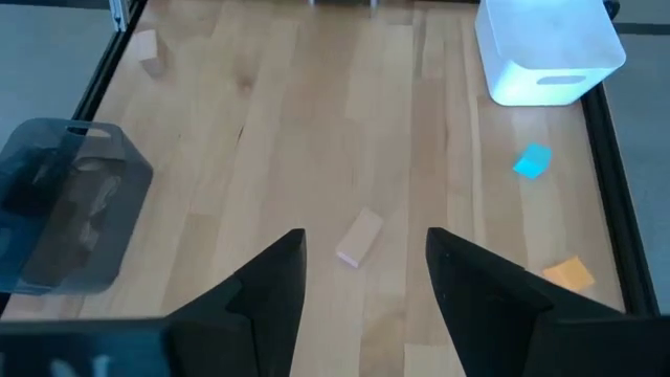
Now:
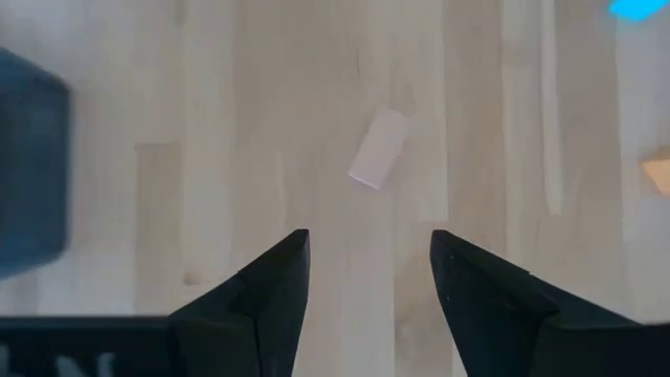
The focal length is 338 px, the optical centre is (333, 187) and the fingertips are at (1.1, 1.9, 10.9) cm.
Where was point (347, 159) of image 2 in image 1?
[336, 242]
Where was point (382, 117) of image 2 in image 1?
[364, 215]
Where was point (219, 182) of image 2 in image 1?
[242, 246]
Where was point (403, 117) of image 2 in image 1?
[379, 217]
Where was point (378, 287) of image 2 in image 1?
[348, 343]
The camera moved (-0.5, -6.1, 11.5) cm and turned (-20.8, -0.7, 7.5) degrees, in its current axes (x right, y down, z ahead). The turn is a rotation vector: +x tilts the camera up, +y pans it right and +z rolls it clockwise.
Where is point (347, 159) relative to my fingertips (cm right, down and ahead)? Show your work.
In image 1: (336, 242)
Lens distortion: small
With the camera's turn undone = (336, 242) rotated by (20.8, 0.7, -7.5) degrees = (339, 117)
Disparity in y = 117 − 159 = -42 px
Pixels from centre = 117 − 187 = -70 px
Depth = (focal length × move down − pixels from centre × move ahead) ÷ disparity = (338 × (-6.1) − (-70) × 11.5) ÷ (-42) = (-2061.8 − (-805)) ÷ (-42) = -1256.8 ÷ (-42) = 29.9 cm
Right of the camera = (x − centre x) × depth ÷ focal length = (347 − 333) × 29.9 ÷ 338 = 1.2 cm
Down from the camera = (y − centre y) × depth ÷ focal length = (159 − 187) × 29.9 ÷ 338 = -2.5 cm
Offset = (right, down, depth) − fingertips = (1.2, -2.5, 29.9) − (1.1, 1.9, 10.9) = (0.1, -4.4, 19.0) cm
Between the fingers? no
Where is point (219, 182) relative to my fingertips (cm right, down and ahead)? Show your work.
In image 1: (242, 246)
Lens distortion: small
With the camera's turn undone = (242, 246) rotated by (20.8, 0.7, -7.5) degrees = (247, 133)
Disparity in y = 133 − 182 = -49 px
Pixels from centre = 133 − 187 = -54 px
Depth = (focal length × move down − pixels from centre × move ahead) ÷ disparity = (338 × (-6.1) − (-54) × 11.5) ÷ (-49) = (-2061.8 − (-621)) ÷ (-49) = -1440.8 ÷ (-49) = 29.4 cm
Right of the camera = (x − centre x) × depth ÷ focal length = (219 − 333) × 29.4 ÷ 338 = -9.9 cm
Down from the camera = (y − centre y) × depth ÷ focal length = (182 − 187) × 29.4 ÷ 338 = -0.4 cm
Offset = (right, down, depth) − fingertips = (-9.9, -0.4, 29.4) − (1.1, 1.9, 10.9) = (-11.0, -2.3, 18.5) cm
Between the fingers? no
